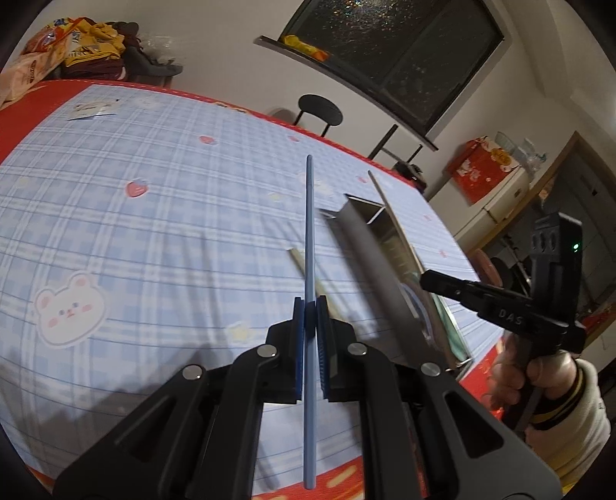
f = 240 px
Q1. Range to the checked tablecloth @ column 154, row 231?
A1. About 0.18 meters.

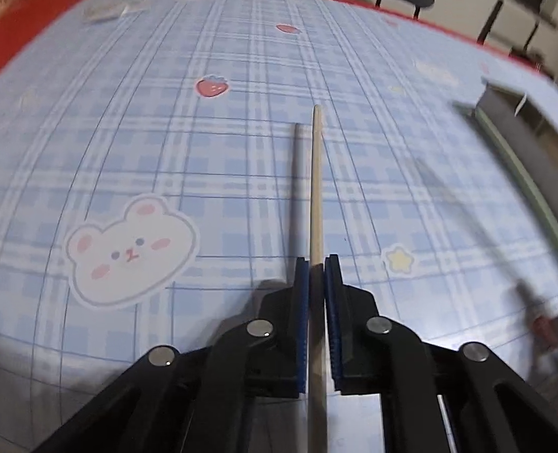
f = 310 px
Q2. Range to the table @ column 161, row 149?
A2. About 0.17 meters.

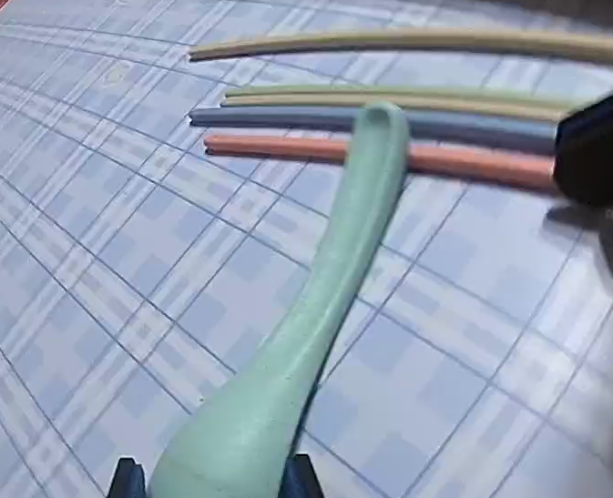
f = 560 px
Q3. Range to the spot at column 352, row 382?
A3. About 0.13 meters.

